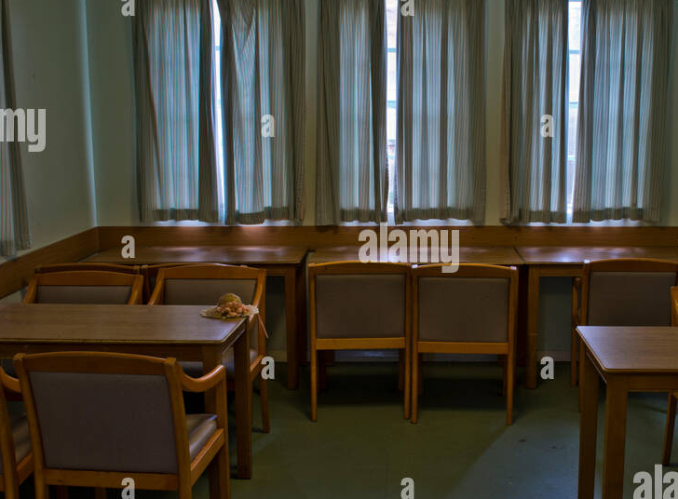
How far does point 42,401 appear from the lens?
2831 millimetres

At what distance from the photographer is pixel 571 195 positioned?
5.59 metres

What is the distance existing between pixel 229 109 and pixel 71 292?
5.64ft

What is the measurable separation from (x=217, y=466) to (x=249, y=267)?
160 cm

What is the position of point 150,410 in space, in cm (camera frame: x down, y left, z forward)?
(51, 60, 277)

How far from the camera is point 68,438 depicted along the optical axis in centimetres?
286

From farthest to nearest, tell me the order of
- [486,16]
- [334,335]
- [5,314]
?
[486,16] > [334,335] > [5,314]

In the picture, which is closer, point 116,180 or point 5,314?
point 5,314

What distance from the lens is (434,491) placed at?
3.65 metres

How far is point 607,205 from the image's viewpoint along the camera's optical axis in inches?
218

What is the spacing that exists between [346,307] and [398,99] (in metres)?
1.64

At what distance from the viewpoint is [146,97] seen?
18.3 feet

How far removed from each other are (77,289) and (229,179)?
4.96ft

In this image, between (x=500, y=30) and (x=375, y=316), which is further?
(x=500, y=30)

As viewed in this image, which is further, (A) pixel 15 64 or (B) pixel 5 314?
(A) pixel 15 64

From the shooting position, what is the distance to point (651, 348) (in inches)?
122

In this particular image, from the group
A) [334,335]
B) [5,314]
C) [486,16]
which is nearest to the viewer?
[5,314]

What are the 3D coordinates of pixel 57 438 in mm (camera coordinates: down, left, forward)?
(625, 922, 2875)

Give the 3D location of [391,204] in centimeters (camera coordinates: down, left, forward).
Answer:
(-29, -35, 564)

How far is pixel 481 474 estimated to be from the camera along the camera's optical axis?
3.81m

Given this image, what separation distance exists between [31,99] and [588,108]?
3307 millimetres

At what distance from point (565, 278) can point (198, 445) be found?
3362 millimetres

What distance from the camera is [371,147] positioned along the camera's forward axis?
18.2 ft
